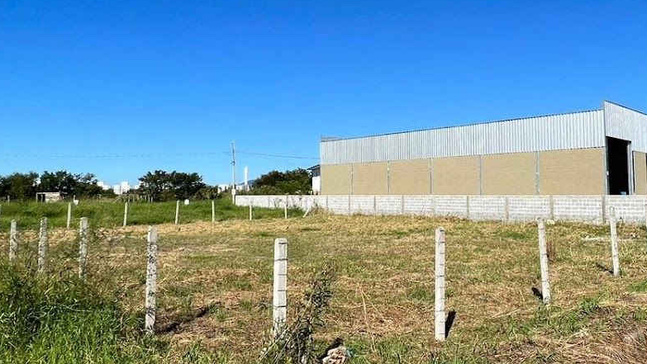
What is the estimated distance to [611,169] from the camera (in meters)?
34.5

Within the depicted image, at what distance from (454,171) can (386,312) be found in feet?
99.9

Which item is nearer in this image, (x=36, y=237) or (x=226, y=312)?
(x=226, y=312)

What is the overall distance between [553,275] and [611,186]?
27.3 m

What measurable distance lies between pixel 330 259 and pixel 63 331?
9011 millimetres

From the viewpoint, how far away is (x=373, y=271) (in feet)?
41.9

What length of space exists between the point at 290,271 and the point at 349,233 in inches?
492

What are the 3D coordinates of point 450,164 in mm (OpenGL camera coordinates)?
(8479, 1118, -38175)

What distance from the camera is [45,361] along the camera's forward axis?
17.9 ft

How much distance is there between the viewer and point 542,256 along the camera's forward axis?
27.8ft

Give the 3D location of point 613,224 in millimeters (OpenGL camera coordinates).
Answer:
(5718, -848, -11016)

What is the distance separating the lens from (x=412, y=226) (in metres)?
28.4

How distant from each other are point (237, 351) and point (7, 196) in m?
64.6

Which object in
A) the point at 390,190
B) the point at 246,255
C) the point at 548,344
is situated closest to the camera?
the point at 548,344

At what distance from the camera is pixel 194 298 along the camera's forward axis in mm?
10253

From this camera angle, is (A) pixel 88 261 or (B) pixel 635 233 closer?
(A) pixel 88 261

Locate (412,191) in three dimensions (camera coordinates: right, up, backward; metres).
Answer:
(6.29, -0.65, -40.49)

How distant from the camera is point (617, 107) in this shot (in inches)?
1222

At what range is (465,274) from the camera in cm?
1200

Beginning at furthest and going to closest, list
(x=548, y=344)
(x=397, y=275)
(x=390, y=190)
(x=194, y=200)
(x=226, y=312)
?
1. (x=194, y=200)
2. (x=390, y=190)
3. (x=397, y=275)
4. (x=226, y=312)
5. (x=548, y=344)

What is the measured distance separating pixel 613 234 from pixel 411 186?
29.5 m

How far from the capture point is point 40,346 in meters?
6.00

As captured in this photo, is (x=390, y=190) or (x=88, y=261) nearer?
(x=88, y=261)
